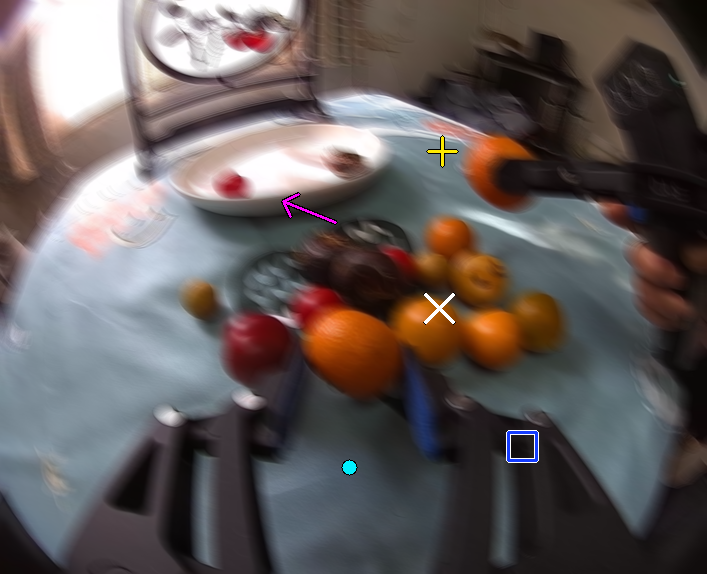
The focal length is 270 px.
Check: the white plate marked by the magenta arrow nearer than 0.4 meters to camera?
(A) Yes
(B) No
A

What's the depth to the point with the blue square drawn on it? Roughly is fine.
0.06 meters

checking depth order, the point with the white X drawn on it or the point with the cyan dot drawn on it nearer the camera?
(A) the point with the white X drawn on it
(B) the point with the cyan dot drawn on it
B

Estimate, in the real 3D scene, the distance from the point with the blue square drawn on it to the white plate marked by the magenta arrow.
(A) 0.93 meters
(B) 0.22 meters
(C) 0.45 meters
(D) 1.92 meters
B

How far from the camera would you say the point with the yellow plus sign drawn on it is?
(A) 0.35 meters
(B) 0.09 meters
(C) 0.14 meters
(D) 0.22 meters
A

